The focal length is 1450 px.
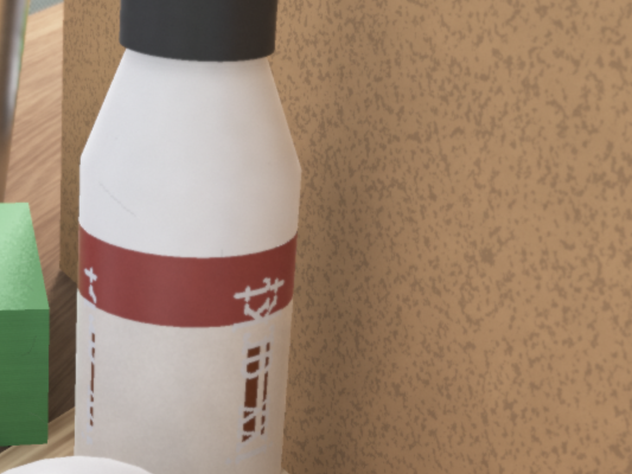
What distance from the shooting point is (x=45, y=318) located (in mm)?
339

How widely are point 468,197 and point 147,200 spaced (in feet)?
0.197

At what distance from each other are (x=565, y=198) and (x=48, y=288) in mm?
238

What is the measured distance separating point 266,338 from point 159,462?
1.27 inches

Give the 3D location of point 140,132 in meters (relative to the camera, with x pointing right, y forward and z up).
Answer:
(-0.033, 0.269, 0.020)

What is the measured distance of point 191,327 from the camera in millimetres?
276

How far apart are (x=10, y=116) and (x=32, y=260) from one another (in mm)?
131

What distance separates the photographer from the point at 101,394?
0.939ft

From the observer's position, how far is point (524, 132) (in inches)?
10.02

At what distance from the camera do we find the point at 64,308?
43.4cm

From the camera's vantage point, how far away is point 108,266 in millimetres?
277

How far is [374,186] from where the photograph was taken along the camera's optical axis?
11.76 inches

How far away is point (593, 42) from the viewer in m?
0.237

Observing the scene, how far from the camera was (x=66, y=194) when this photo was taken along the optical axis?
451 millimetres

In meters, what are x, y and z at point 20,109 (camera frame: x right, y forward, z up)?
(-0.133, 0.653, 0.057)

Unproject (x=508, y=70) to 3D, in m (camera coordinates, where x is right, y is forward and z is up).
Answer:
(0.034, 0.257, 0.030)

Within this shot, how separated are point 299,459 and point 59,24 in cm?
55.7
